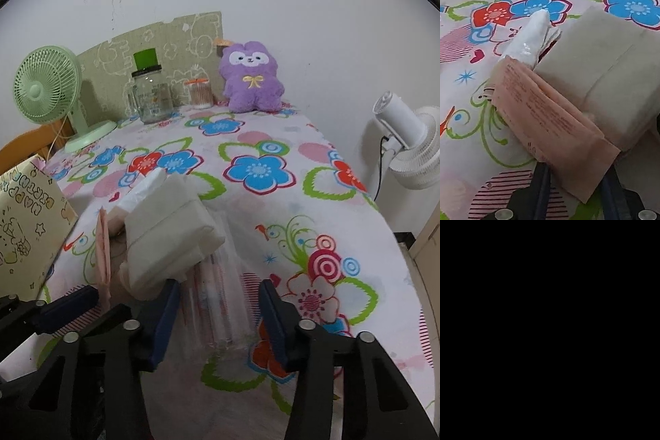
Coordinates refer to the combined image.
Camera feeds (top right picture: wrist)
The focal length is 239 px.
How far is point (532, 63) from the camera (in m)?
0.17
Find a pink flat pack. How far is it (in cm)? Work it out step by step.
Position in the image: (555, 125)
Endpoints: (525, 148), (572, 104)
Size in pixels = sqrt((572 - 525)^2 + (148 - 104)^2) = 64 px
Physical size: about 3.5 cm
Distance from the camera = focal length * physical size / size in pixels = 239 * 3.5 / 64 = 13.1 cm
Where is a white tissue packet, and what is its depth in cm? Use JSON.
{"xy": [527, 39], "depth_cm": 18.1}
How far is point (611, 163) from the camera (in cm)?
11.0
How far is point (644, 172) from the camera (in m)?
0.13
